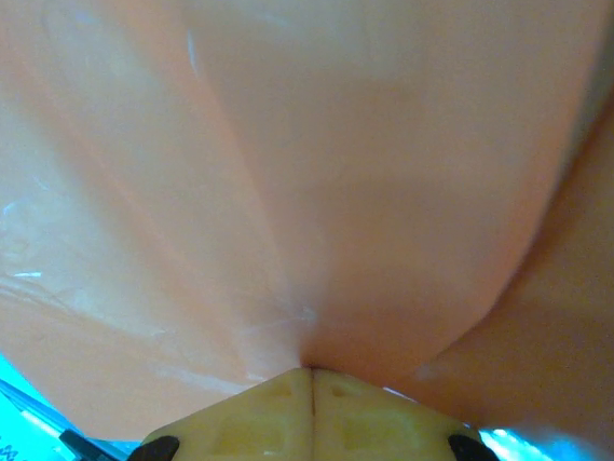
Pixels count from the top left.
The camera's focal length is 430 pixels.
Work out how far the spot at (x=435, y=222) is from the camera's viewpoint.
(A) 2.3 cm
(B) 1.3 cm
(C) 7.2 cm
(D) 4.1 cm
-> (C)
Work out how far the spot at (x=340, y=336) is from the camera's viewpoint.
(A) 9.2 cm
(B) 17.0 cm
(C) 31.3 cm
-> (A)
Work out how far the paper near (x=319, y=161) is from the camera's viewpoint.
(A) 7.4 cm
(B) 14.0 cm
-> (A)
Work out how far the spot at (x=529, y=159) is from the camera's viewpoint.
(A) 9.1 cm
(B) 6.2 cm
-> (B)
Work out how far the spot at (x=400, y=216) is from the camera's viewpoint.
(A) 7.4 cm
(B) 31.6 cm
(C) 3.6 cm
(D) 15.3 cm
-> (A)
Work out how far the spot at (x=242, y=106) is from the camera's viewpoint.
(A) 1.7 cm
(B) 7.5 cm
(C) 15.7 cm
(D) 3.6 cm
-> (B)
